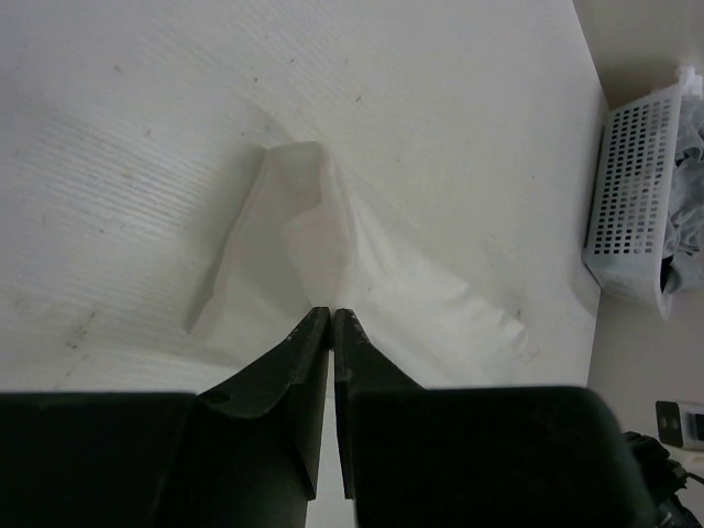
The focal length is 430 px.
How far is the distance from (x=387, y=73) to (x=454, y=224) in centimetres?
14.1

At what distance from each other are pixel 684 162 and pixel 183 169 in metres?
0.818

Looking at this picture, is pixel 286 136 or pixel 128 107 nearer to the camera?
pixel 128 107

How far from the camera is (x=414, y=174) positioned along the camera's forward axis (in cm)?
32.3

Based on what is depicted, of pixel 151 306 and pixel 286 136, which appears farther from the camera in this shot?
pixel 286 136

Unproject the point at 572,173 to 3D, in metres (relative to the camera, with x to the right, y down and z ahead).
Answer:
(0.327, -0.139, 0.608)

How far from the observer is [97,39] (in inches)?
6.42

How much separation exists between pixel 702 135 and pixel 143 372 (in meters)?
0.843

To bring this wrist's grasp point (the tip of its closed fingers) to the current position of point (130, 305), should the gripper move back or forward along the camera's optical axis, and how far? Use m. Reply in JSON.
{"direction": "forward", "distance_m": 0.030}

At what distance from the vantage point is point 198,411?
3.9cm

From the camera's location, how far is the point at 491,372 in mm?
449

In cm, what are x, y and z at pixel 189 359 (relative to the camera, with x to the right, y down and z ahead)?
(-7.2, 4.2, 20.1)

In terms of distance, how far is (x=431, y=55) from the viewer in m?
0.329

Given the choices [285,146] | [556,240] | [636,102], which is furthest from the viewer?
[636,102]

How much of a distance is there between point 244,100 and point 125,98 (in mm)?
58

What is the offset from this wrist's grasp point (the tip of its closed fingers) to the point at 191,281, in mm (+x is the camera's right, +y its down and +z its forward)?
(-66, -12, 49)

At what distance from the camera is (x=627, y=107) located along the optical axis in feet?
2.260

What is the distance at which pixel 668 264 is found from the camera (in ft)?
2.338

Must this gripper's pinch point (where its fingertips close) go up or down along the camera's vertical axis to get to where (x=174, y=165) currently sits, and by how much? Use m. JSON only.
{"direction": "up", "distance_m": 0.063}

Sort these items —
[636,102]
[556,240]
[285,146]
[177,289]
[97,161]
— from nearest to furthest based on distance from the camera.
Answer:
[97,161] < [177,289] < [285,146] < [556,240] < [636,102]

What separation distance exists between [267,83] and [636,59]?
700mm

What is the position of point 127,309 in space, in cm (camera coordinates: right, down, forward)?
(-9.1, 1.7, 17.9)

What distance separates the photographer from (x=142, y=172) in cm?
17.9

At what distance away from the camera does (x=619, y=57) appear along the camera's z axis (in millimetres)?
663

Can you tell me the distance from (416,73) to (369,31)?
56 millimetres

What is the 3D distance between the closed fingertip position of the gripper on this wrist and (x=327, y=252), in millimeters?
107

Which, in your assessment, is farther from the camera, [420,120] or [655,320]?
[655,320]
